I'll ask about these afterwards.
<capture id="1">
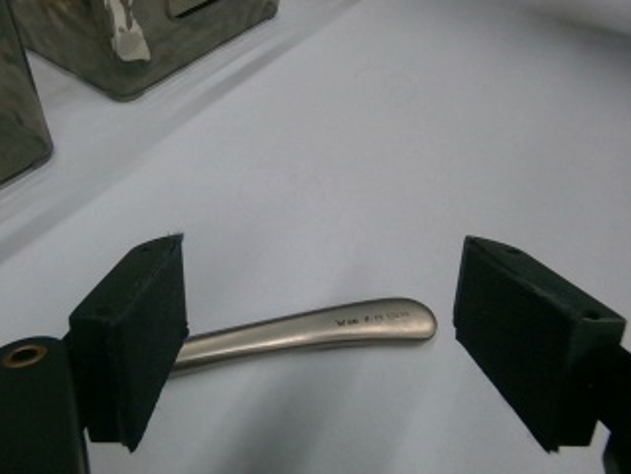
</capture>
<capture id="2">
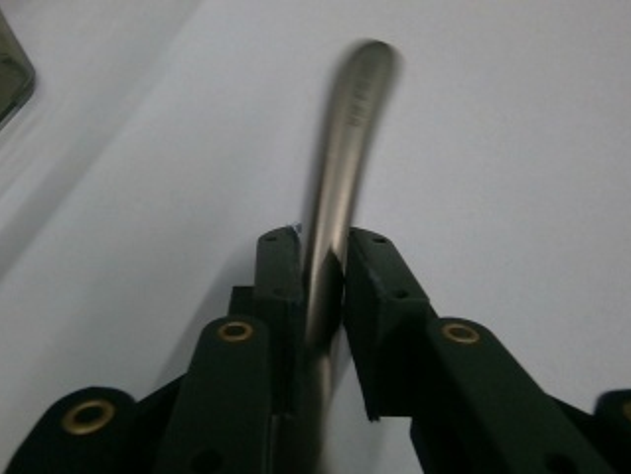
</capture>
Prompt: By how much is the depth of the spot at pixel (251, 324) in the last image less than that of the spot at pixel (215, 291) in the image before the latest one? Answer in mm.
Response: 91 millimetres

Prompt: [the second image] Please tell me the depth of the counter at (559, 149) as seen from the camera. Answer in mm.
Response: approx. 145 millimetres

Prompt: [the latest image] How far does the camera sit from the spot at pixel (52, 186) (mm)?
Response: approx. 115 millimetres

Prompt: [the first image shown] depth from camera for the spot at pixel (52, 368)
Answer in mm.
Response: approx. 59 millimetres

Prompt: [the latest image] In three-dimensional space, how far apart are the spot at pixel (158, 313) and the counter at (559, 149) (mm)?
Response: approx. 134 millimetres

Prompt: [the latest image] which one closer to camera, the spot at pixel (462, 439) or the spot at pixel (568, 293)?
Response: the spot at pixel (462, 439)

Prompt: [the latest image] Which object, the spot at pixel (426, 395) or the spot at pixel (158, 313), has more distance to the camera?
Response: the spot at pixel (158, 313)

